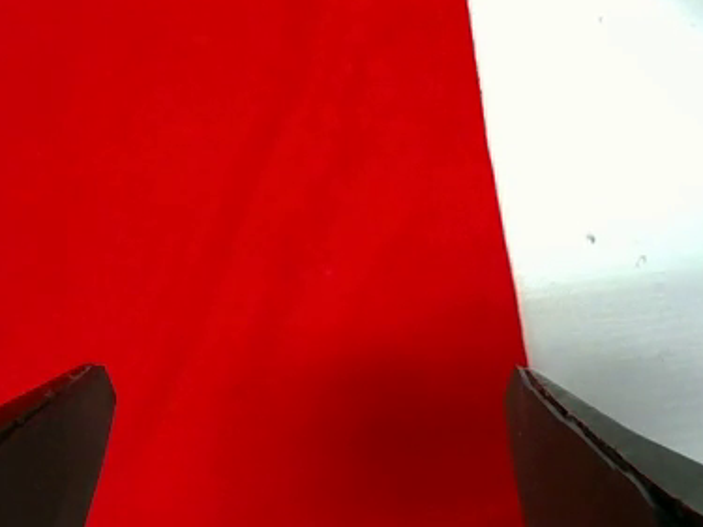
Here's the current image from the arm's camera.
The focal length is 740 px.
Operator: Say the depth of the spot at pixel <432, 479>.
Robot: ~244 mm
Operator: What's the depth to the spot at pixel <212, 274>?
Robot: ~252 mm
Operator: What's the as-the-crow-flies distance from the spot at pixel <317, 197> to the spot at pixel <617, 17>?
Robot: ~107 mm
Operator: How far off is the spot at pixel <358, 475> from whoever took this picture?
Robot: ~249 mm
